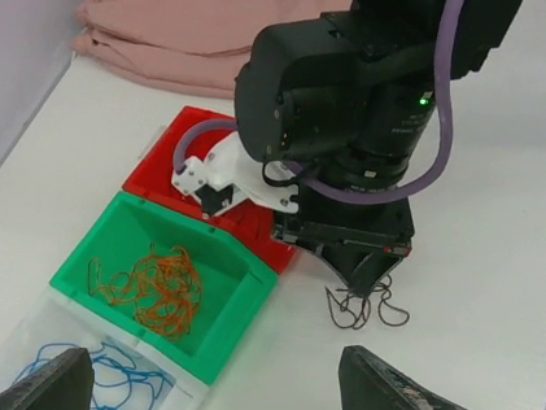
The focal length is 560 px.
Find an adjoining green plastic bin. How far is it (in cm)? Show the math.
Pixel: (138, 225)
Opposite edges: (91, 229), (247, 327)
Span in the image = √((247 − 91)² + (327 − 229)²) = 184 px
True span ≈ 18.4 cm
Depth = focal length × true span ÷ span in the image = 560 × 18.4 ÷ 184 = 56.0 cm
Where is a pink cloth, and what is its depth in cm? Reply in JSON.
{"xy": [173, 24], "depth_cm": 76.2}
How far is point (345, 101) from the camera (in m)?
0.301
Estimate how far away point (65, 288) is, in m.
0.527
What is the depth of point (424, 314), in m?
0.491
